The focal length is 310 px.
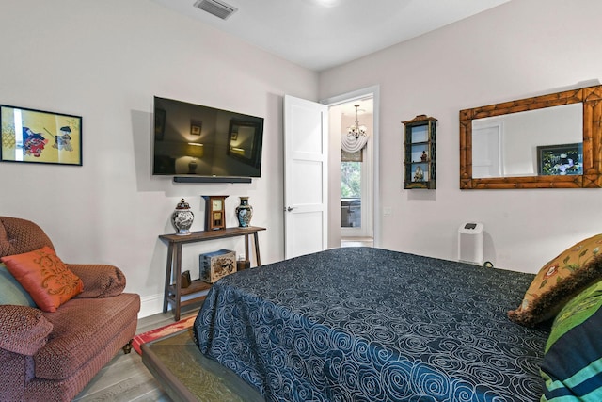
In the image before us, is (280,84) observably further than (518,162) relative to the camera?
Yes

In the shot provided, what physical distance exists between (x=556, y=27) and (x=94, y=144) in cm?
411

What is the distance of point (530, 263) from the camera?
286 centimetres

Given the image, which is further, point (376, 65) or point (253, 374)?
point (376, 65)

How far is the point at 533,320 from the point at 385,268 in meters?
0.93

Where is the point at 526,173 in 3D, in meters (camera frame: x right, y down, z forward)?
(2.07, -0.25, 2.85)

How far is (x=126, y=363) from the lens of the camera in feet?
7.07

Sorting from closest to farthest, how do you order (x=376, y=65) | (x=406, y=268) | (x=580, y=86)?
(x=406, y=268), (x=580, y=86), (x=376, y=65)

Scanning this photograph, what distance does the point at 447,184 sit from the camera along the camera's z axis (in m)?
3.39

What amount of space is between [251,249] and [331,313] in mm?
2704

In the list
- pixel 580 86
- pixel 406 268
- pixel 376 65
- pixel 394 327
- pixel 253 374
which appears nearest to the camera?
pixel 394 327

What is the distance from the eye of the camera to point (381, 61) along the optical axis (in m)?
3.92

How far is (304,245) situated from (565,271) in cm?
324

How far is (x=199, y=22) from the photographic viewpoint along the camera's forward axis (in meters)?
3.31

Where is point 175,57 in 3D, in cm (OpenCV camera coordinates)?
(-127, -145, 315)

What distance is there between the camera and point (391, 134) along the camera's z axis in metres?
3.86

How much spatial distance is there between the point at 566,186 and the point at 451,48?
178 centimetres

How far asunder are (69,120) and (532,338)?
3.26m

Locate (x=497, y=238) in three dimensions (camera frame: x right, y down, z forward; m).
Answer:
(1.92, 0.37, 3.05)

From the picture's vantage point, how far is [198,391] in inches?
61.7

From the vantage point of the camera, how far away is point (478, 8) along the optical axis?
304 cm

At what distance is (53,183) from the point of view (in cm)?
246

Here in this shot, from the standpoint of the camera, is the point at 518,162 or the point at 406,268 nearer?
the point at 406,268
